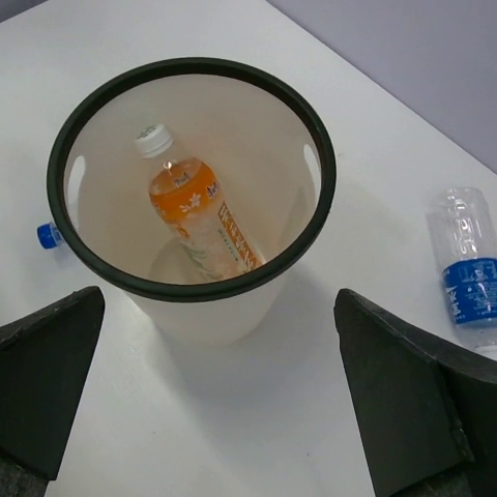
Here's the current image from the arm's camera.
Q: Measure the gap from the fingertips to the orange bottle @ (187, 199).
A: Approx. 217 mm.
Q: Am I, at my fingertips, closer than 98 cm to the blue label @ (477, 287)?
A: Yes.
